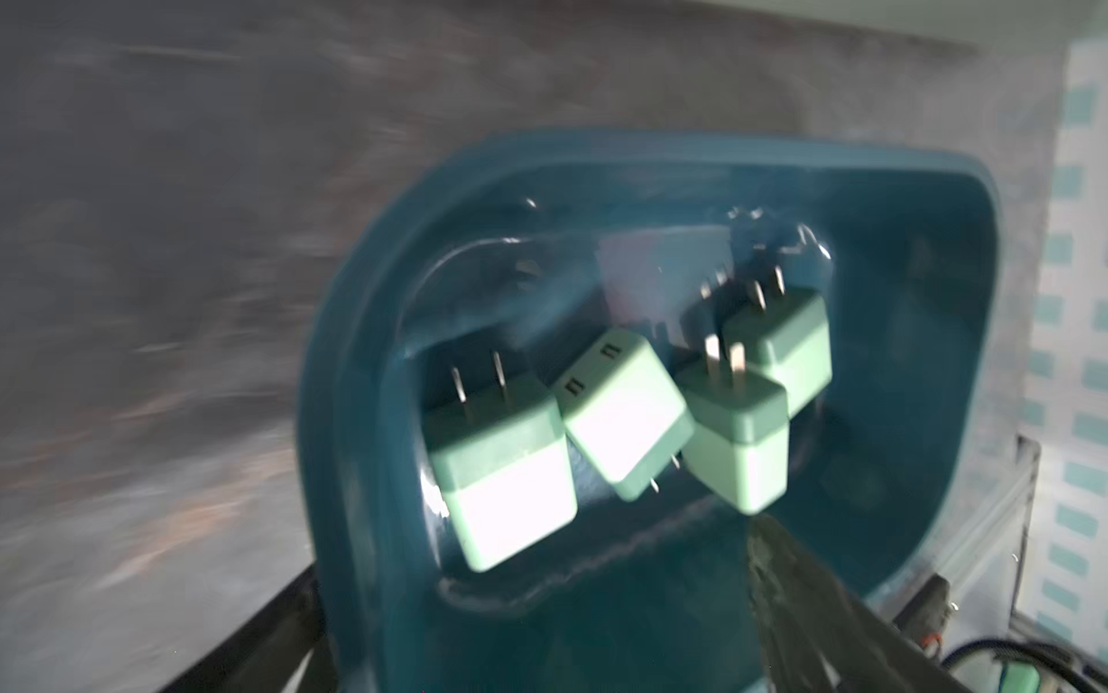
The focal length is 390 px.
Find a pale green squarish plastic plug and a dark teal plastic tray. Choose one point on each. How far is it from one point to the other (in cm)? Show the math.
Pale green squarish plastic plug: at (625, 412), depth ≈ 13.9 cm
Dark teal plastic tray: at (632, 232), depth ≈ 14.7 cm
Gap across the image ≈ 6.2 cm
Depth gap = 14.7 - 13.9 = 0.8 cm
Total distance = √(gap across the image² + depth gap²) = √(6.2² + 0.8²) = 6.3 cm
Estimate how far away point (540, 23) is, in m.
0.121
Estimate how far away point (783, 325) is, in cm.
16.5
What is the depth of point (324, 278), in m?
0.110
